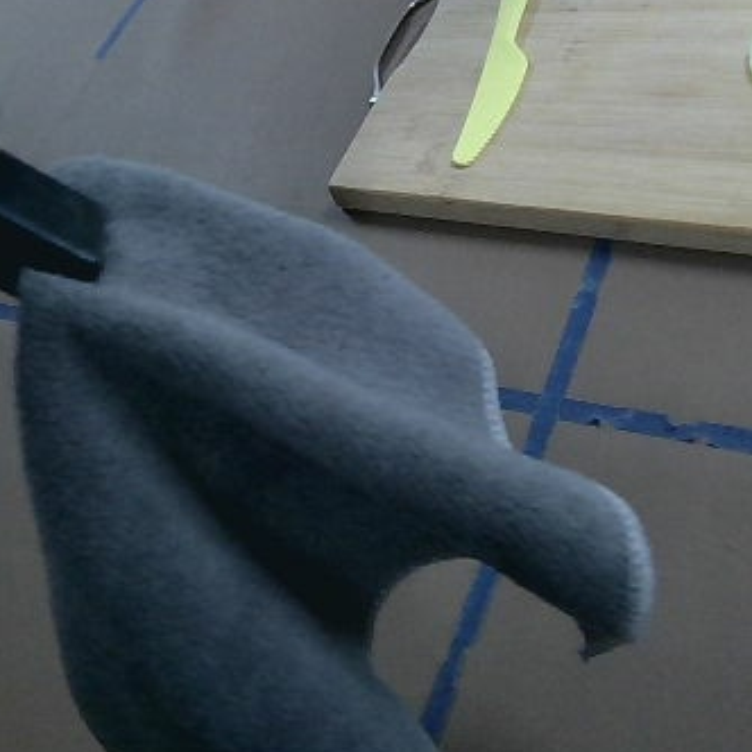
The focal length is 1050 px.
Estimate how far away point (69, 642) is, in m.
0.219
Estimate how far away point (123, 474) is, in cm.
21.4
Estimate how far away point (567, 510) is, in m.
0.190
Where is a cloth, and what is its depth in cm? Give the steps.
Location: (261, 422)
Endpoints: (91, 730), (428, 298)
Apparent span = sqrt((428 - 91)^2 + (730 - 298)^2) = 548 px
Actual span: about 11.7 cm
Distance = focal length * actual span / apparent span = 1050 * 11.7 / 548 = 22.4 cm
